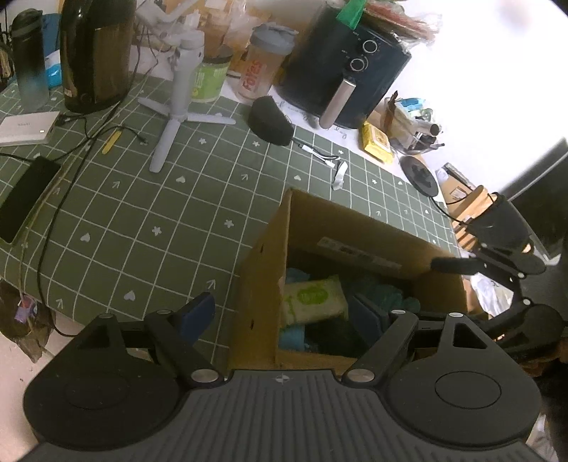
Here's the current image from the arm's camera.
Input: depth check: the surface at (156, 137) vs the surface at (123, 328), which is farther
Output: the surface at (156, 137)
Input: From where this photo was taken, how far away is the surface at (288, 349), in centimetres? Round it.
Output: around 29 centimeters
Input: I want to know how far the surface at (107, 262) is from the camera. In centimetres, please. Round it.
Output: around 29 centimeters
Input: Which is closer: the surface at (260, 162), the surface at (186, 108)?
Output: the surface at (186, 108)
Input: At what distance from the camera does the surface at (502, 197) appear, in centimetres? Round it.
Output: around 63 centimeters
